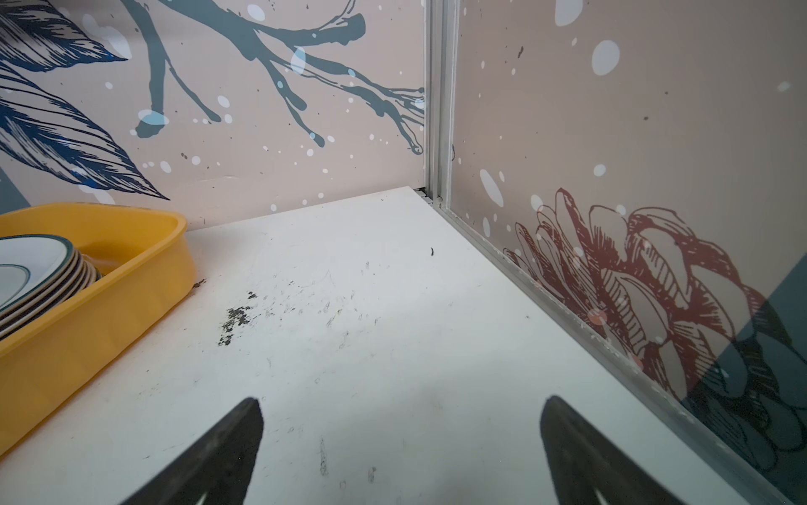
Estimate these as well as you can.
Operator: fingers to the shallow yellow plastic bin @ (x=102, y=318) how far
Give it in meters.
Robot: ~0.262 meters.
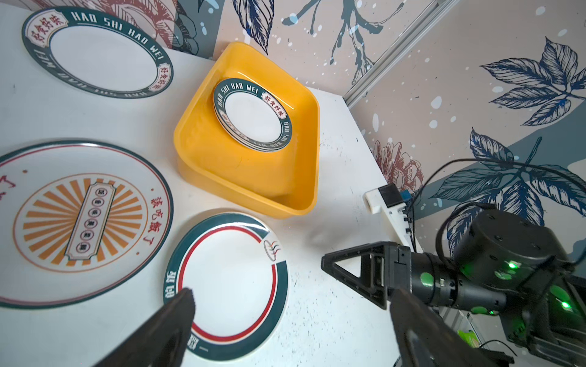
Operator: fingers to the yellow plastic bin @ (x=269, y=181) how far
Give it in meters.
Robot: ~0.336 meters.
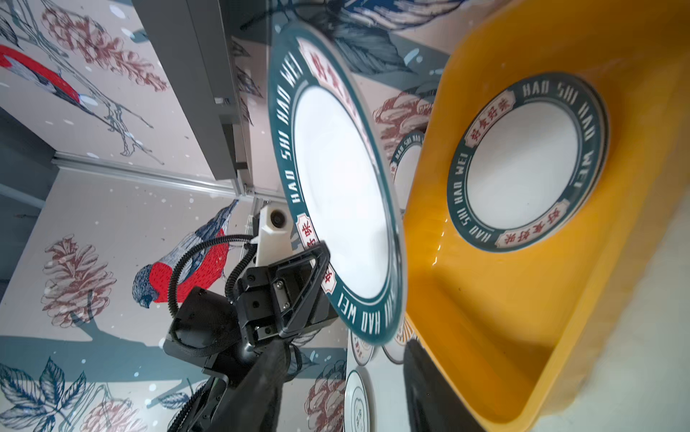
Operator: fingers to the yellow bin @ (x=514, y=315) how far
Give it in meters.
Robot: ~0.255 meters.
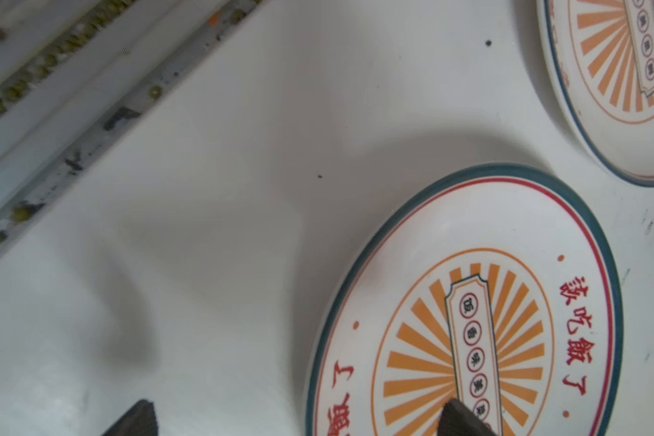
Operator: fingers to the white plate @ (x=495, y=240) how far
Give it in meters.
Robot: ~0.119 meters.
